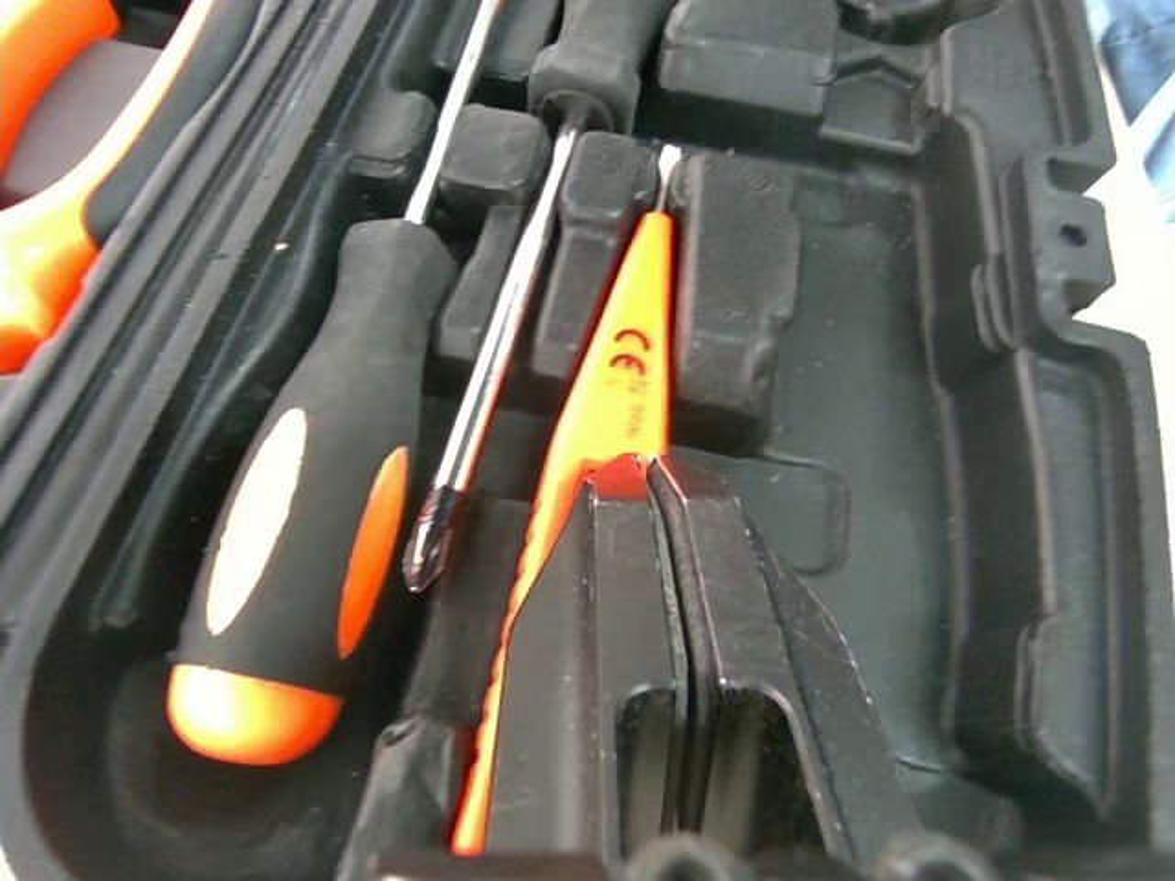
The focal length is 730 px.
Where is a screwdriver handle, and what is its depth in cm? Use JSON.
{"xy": [590, 68], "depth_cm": 13.6}
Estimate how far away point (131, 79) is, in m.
0.140
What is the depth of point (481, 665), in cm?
9.7
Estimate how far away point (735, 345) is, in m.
0.114
